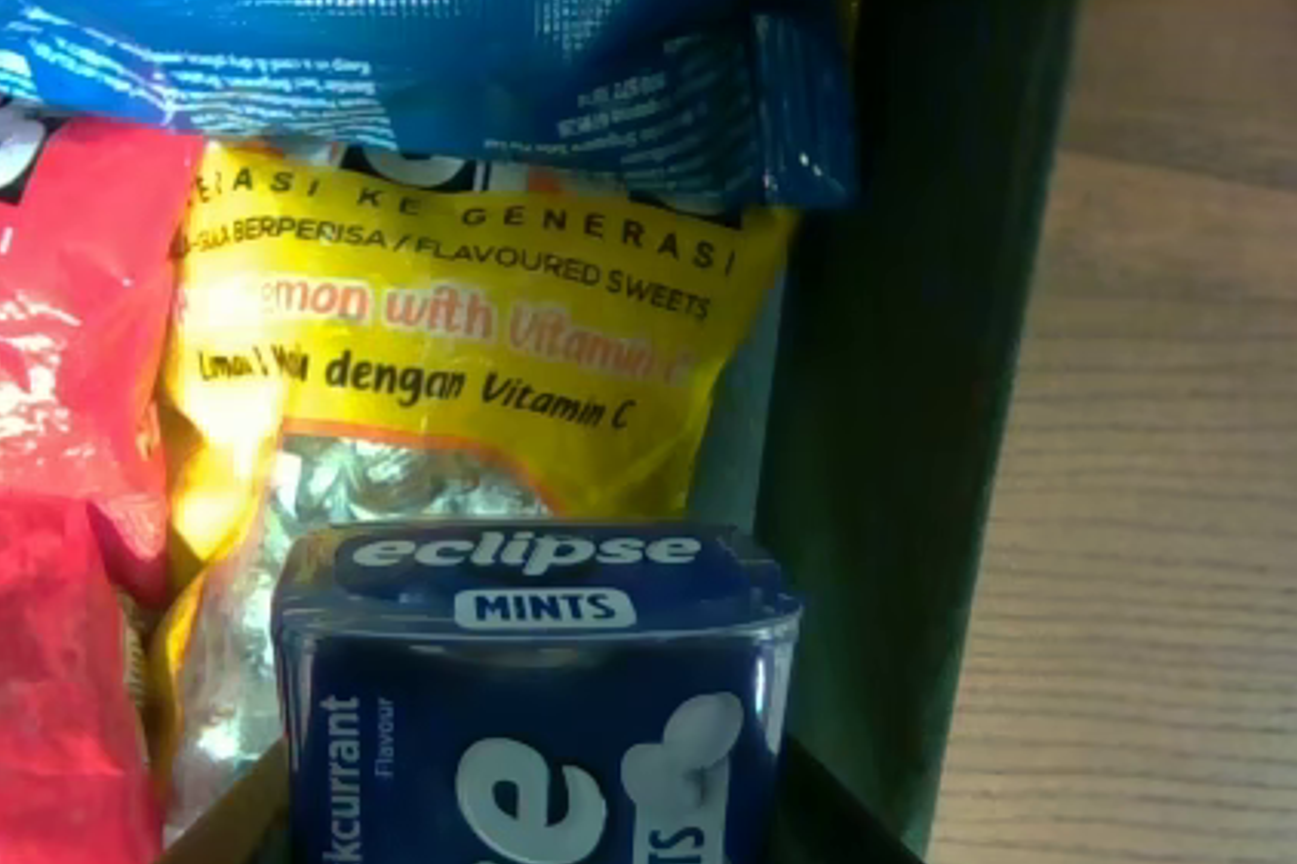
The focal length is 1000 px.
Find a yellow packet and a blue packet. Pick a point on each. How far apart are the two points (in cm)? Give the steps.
Yellow packet: at (462, 321), depth ≈ 12.1 cm
Blue packet: at (533, 665), depth ≈ 6.9 cm
Offset in the image plane ≈ 3.1 cm
Depth offset = 12.1 - 6.9 = 5.2 cm
Distance = √(offset in the image plane² + depth offset²) = √(3.1² + 5.2²) = 6.1 cm
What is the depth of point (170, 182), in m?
0.12
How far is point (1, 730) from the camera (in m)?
0.14
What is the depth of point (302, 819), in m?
0.07
